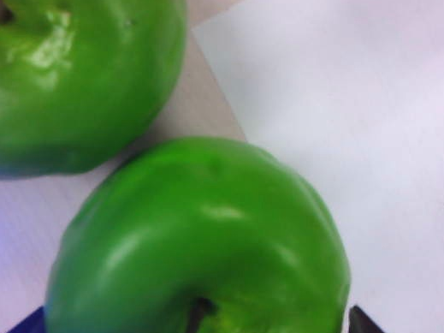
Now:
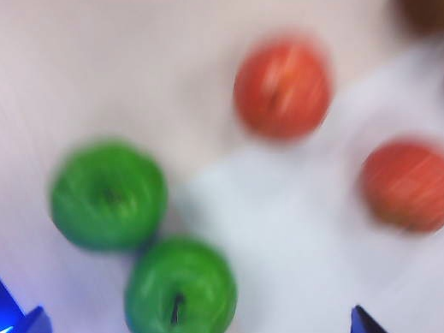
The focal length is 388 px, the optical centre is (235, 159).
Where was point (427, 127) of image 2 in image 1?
out of view
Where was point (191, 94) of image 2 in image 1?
out of view
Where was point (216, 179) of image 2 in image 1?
[308, 1]
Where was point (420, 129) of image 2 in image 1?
out of view
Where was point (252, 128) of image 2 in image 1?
out of view
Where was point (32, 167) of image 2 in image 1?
out of view
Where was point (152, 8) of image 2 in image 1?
out of view
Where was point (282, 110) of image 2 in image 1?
out of view
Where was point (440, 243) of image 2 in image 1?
out of view
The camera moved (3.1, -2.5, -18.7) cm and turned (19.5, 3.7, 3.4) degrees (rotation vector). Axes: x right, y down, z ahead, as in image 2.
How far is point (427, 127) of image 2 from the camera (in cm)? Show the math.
Same point in image 1: out of view, so can't triangulate
Depth ≈ 36.4 cm
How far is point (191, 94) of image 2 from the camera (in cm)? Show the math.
Same point in image 1: out of view, so can't triangulate
Depth ≈ 34.0 cm
